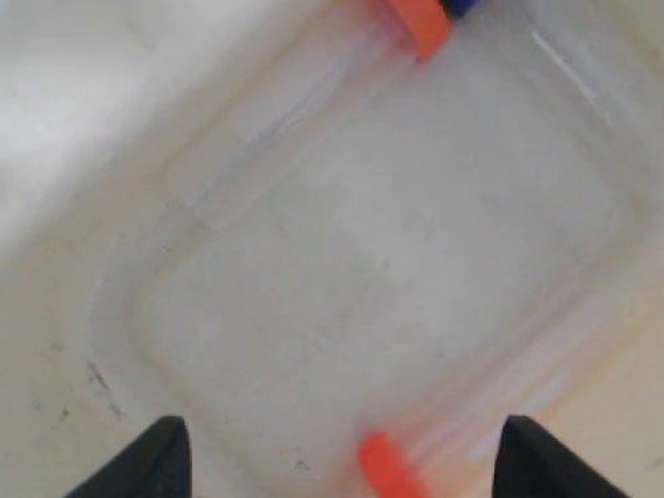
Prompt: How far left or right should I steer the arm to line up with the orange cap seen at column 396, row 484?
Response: Roughly 2.0 cm right.

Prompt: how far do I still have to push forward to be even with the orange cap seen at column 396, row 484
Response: 10.6 cm or so.

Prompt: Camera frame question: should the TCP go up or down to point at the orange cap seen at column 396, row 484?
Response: Shift down.

